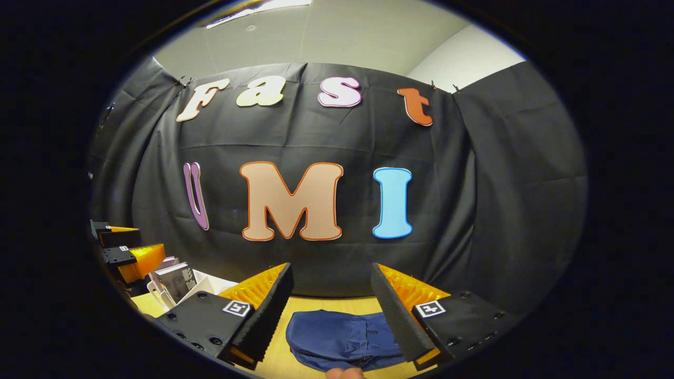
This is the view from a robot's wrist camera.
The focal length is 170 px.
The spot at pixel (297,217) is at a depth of 0.583 meters.
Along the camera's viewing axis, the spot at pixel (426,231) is 0.616 meters out.
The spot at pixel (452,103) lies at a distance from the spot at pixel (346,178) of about 0.798 meters.
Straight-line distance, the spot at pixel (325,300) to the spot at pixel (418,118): 1.014 meters.
